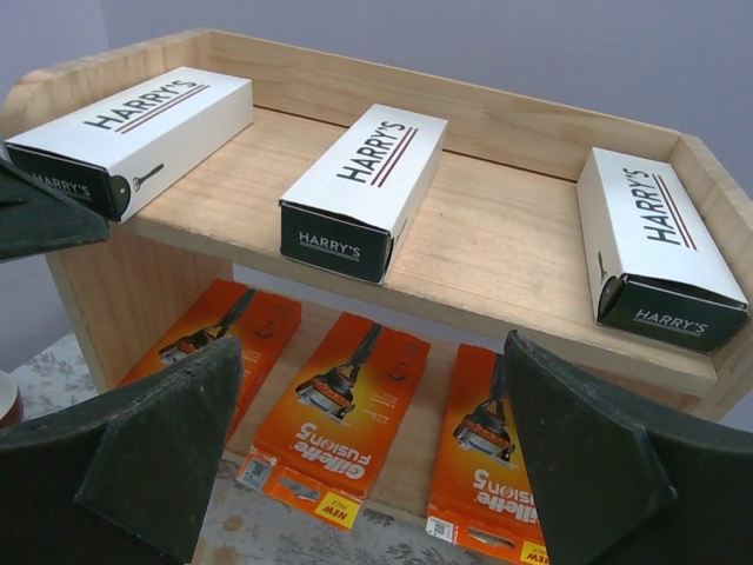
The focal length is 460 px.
<question>The orange pack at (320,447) doesn't move. Which way, right or left, does the top tier need to travel in the image to reach it?
a) left b) right</question>
<answer>a</answer>
<question>Looking at the picture, would you say the top tier is left or right of the box at (665,287)?
a) left b) right</question>
<answer>a</answer>
<question>In comparison to the orange pack, how is the box at (665,287) placed relative to the camera: farther or closer?
a) farther b) closer</question>
<answer>b</answer>
<question>Toward the orange pack in the image: is the top tier moved up or down?
a) down b) up</question>
<answer>a</answer>
